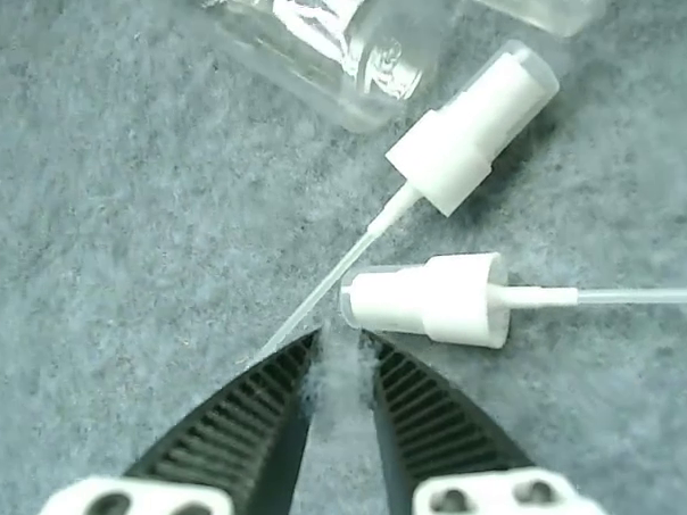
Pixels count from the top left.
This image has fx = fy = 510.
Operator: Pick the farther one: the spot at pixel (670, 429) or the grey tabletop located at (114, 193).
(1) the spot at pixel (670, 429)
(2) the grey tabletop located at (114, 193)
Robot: (2)
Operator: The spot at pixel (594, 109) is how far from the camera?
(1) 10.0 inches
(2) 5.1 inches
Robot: (2)
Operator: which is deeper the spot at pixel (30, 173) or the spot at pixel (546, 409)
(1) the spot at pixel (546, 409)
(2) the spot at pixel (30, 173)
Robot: (2)
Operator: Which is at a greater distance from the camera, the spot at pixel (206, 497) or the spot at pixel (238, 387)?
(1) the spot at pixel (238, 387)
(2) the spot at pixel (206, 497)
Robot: (1)
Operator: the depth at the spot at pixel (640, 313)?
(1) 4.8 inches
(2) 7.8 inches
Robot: (1)
